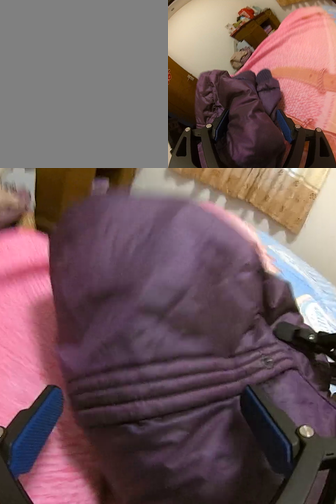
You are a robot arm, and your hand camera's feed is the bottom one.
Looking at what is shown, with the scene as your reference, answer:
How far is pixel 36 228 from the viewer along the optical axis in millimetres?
1254

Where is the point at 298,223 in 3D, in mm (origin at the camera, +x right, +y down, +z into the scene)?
(1364, -1110, 1638)

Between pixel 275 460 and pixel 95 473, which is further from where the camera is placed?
pixel 95 473

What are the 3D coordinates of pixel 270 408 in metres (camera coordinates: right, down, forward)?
(0.048, 0.033, 0.086)

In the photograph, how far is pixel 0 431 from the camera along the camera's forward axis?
6.1cm

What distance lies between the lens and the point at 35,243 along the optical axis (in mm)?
237

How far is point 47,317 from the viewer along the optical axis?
0.19 meters

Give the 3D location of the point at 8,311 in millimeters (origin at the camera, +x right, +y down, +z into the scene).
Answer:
(-164, -24, 175)

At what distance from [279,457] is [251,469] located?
20 millimetres

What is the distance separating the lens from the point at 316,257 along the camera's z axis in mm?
1828

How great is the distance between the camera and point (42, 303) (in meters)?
0.20

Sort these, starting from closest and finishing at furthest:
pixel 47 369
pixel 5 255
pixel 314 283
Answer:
1. pixel 47 369
2. pixel 5 255
3. pixel 314 283

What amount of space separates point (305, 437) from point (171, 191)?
2356 millimetres

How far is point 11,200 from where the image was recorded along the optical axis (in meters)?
0.88

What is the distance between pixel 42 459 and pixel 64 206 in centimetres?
157.0

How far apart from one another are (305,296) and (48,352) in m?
0.74

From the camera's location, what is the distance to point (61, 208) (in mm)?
1141

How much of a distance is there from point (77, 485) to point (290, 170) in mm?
2429

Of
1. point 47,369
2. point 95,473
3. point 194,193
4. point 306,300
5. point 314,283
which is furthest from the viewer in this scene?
point 194,193

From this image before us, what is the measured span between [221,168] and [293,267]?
1.44 m

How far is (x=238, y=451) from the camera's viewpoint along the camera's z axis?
3.47 inches

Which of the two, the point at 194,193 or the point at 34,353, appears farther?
the point at 194,193

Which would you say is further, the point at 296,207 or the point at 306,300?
the point at 296,207
